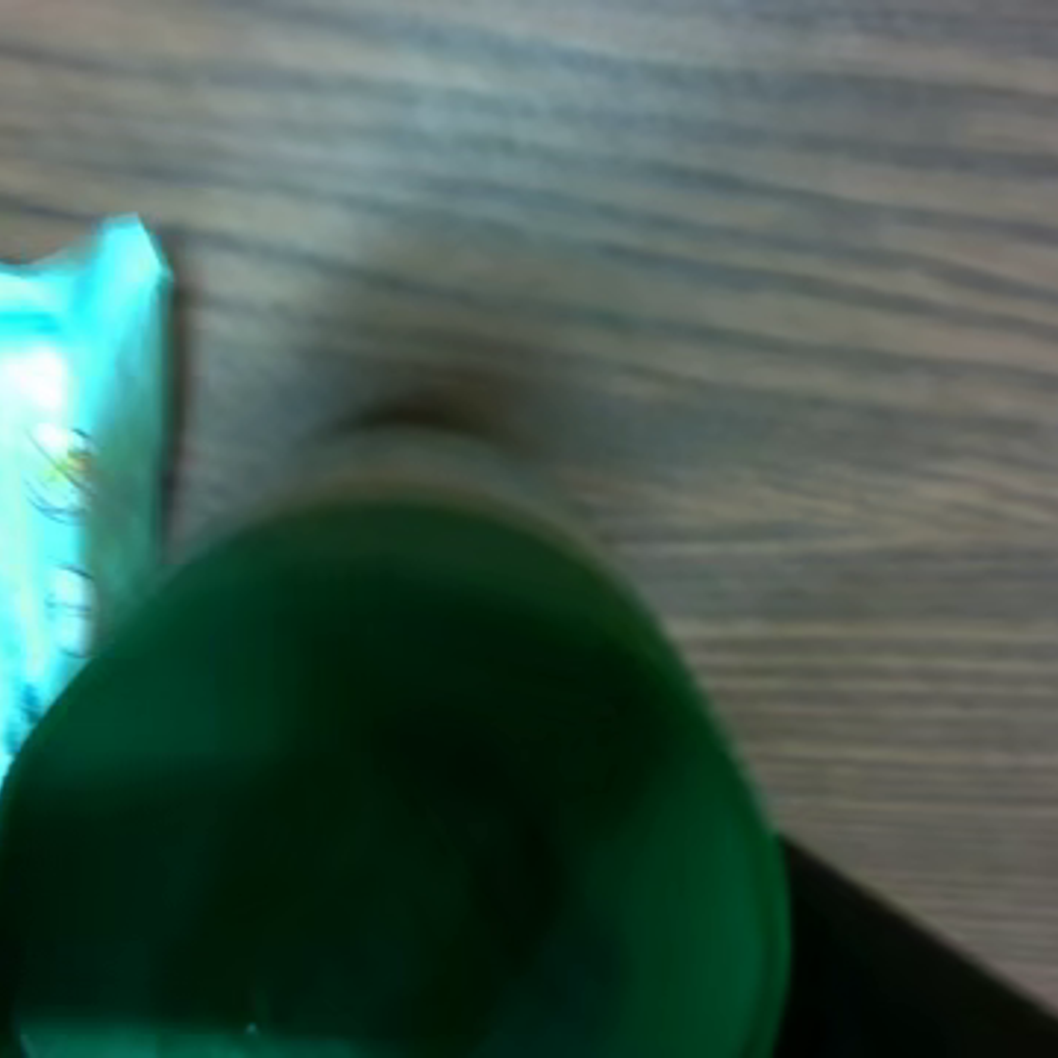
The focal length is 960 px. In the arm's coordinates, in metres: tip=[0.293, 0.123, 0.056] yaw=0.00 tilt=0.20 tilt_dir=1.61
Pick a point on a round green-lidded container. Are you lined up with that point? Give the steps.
Round green-lidded container: pixel (380, 836)
Where the gripper would land: (386, 875)
Gap right in the picture: about 0.000 m
Gap up in the picture: about 0.014 m
Picture right, in the arm's axes = (cos(yaw), sin(yaw)) = (cos(0.00), sin(0.00)) = (1.000, 0.000)
Picture up, in the arm's axes = (-sin(yaw), cos(yaw)) = (0.000, 1.000)
Move = gap right * picture right + gap up * picture up = 0.000 * (1.000, 0.000) + 0.014 * (0.000, 1.000) = (0.000, 0.014) m
Goal = tip + move = (0.293, 0.123) + (0.000, 0.014) = (0.293, 0.137) m
Length of the move = sqrt(0.000^2 + 0.014^2) = 0.014 m
Lined up (within 0.02 m)? 0.014 < 0.02, so yes
